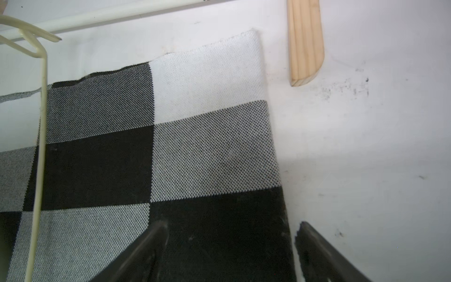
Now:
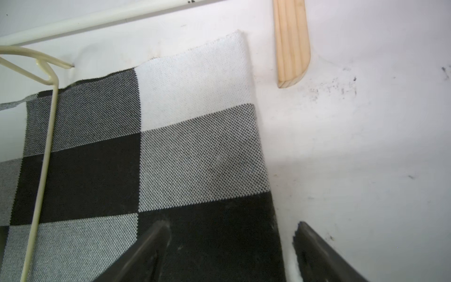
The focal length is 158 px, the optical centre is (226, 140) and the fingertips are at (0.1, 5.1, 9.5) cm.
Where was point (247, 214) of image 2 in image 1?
[258, 208]
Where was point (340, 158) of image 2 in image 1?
[351, 157]
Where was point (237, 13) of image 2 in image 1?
[251, 12]
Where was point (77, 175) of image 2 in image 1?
[90, 164]
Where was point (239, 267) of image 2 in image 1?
[249, 259]
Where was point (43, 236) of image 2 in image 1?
[55, 223]
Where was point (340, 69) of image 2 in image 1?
[353, 70]
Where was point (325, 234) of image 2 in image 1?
[334, 231]
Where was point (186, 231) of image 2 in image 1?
[197, 222]
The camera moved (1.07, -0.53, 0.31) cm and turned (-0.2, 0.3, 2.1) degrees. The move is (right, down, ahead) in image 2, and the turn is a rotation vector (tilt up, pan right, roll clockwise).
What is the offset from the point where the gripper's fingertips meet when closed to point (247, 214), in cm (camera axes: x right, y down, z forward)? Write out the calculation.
In image 1: (258, 208)
Lens distortion: small
Without the rotation = (258, 208) rotated by (0.2, -0.3, -2.1) degrees = (260, 206)
Disparity in x = 260 - 247 = 13 px
Pixels from centre = 260 - 226 = 34 px
Depth = (focal length * move right - pixels from centre * move ahead) / disparity = (158 * 1.07 - 34 * 0.31) / 13 = (169.06 - 10.54) / 13 = 158.52 / 13 = 12.2 cm
Right of the camera ≈ 1.6 cm
Down from the camera ≈ 5.3 cm
Offset = (right, down, depth) - fingertips = (1.6, 5.3, 12.2) - (0.1, 5.1, 9.5) = (1.5, 0.2, 2.7) cm
If I closed now, would that point be between the fingertips? no
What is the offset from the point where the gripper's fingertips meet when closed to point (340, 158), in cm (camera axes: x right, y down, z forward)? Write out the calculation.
In image 1: (351, 157)
Lens distortion: small
Without the rotation = (351, 157) rotated by (0.2, -0.3, -2.1) degrees = (350, 152)
Disparity in x = 350 - 340 = 10 px
Pixels from centre = 350 - 226 = 124 px
Depth = (focal length * move right - pixels from centre * move ahead) / disparity = (158 * 1.07 - 124 * 0.31) / 10 = (169.06 - 38.44) / 10 = 130.62 / 10 = 13.1 cm
Right of the camera = (x - centre x) * depth / focal length = (340 - 226) * 13.1 / 158 = 9.5 cm
Down from the camera = (y - centre y) * depth / focal length = (158 - 140) * 13.1 / 158 = 1.5 cm
Offset = (right, down, depth) - fingertips = (9.5, 1.5, 13.1) - (0.1, 5.1, 9.5) = (9.4, -3.6, 3.6) cm
If I closed now, would that point be between the fingertips? no
